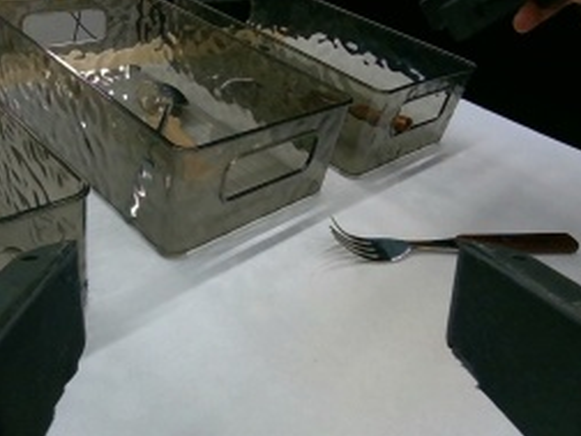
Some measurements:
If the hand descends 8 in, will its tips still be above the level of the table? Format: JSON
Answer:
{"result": false}
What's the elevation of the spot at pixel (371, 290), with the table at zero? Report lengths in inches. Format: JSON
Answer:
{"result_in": 0.0}
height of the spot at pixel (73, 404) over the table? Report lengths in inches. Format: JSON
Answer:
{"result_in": 0.0}
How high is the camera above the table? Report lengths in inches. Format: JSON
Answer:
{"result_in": 8.1}
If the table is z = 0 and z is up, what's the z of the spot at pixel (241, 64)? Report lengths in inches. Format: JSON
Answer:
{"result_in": 2.3}
